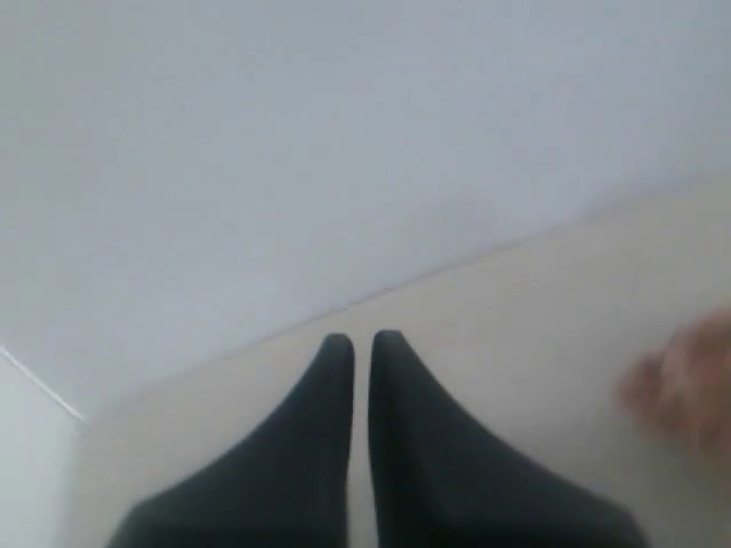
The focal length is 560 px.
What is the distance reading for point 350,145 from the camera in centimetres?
44.9

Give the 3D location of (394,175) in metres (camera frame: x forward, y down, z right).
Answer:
(0.469, -0.061, 0.026)

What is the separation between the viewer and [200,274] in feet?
1.67

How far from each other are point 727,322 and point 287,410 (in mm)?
264

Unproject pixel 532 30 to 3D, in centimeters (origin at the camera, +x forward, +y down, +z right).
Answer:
(41.1, -15.8, 12.3)

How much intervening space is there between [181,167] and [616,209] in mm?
376

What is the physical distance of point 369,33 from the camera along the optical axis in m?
0.40

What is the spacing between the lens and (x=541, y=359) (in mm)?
414

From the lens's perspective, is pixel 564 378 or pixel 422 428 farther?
pixel 564 378

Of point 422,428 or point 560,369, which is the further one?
point 560,369

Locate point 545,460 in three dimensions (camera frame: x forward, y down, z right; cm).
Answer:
(35.5, 13.3, 11.4)

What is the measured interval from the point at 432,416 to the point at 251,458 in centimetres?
2.7

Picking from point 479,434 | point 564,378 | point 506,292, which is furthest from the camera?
point 506,292

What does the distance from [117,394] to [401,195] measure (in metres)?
0.36

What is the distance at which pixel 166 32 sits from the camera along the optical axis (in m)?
0.39

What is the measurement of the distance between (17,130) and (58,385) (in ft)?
0.89

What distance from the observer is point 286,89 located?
1.374ft

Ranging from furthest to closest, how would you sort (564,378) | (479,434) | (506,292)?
(506,292), (564,378), (479,434)

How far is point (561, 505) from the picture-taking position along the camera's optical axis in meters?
0.06

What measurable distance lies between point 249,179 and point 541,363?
26.7cm

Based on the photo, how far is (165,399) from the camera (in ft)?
1.88

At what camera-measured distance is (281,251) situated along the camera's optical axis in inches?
19.78

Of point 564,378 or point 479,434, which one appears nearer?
point 479,434
